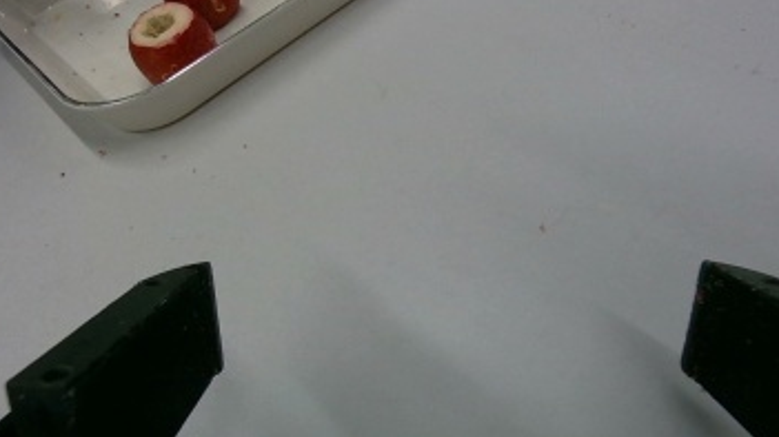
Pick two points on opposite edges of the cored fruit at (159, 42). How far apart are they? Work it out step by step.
Actual span ≈ 2.8 cm
Endpoints: (133, 60), (198, 17)
Span in pixels = sqrt((198 - 133)^2 + (60 - 17)^2) = 78 px
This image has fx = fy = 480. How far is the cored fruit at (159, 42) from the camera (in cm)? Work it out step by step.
Distance from the camera = focal length * actual span / span in pixels = 480 * 2.8 / 78 = 17.2 cm
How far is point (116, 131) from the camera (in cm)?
18.0
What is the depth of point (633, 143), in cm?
13.9
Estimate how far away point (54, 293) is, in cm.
14.1
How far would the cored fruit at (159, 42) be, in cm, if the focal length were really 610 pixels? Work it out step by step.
Distance from the camera = focal length * actual span / span in pixels = 610 * 2.8 / 78 = 21.9 cm
